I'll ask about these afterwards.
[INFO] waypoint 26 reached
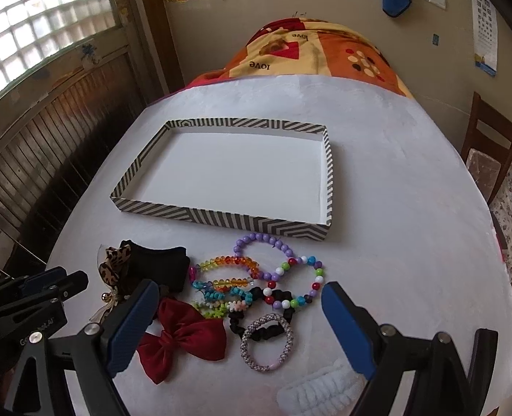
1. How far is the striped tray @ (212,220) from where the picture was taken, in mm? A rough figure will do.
287 mm.
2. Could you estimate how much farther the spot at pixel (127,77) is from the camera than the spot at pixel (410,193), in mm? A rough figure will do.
The spot at pixel (127,77) is farther by 224 mm.
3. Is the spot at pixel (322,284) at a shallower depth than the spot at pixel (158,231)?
yes
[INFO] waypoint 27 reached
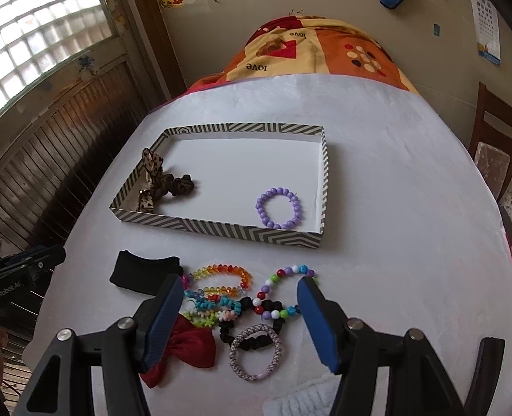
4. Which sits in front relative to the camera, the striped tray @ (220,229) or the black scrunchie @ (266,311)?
Pretty sure it's the black scrunchie.
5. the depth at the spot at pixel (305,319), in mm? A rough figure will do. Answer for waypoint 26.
It's 217 mm away.
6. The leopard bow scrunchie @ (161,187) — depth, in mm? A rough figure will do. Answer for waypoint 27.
Somewhere near 336 mm.
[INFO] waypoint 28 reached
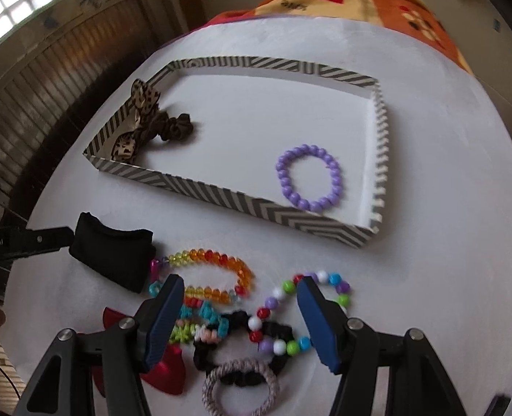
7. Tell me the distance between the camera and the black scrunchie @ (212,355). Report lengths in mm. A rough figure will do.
That's 136 mm.
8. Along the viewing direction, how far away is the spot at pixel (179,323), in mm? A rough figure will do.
About 143 mm from the camera.
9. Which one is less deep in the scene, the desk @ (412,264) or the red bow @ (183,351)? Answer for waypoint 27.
the red bow
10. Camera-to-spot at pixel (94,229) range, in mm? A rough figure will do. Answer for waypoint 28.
Around 164 mm.
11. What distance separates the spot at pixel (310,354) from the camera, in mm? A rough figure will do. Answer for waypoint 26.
Somewhere near 191 mm.
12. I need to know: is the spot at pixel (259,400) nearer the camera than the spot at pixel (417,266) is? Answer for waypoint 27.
yes
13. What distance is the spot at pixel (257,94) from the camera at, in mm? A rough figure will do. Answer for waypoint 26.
Roughly 468 mm.
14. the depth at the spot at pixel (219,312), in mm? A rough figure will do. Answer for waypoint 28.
Its depth is about 153 mm.
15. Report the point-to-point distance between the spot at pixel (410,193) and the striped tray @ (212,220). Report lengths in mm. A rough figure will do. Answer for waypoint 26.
That's roughly 329 mm.
